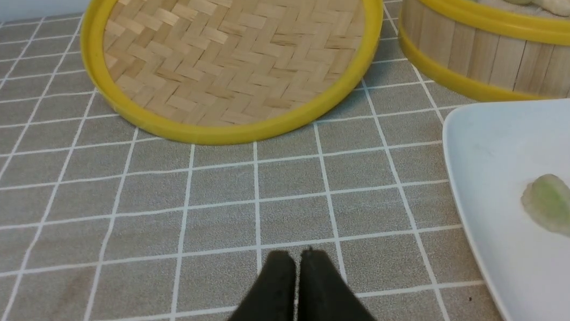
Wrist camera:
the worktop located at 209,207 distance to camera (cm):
32.0
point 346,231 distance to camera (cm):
29.6
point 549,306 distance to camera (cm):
24.4
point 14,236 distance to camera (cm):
31.5
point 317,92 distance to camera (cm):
38.6
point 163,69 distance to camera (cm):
42.1
